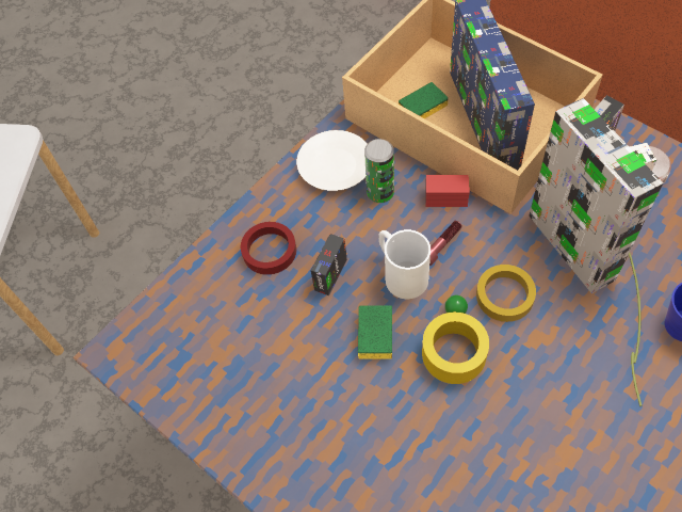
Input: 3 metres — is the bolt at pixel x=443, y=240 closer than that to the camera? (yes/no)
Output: Yes.
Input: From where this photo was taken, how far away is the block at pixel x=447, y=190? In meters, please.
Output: 1.44 metres.
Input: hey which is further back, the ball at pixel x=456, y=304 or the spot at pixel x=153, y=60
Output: The spot at pixel x=153, y=60.
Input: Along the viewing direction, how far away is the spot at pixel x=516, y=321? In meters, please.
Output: 1.34 metres.
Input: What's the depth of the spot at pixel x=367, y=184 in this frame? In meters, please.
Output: 1.46 metres.
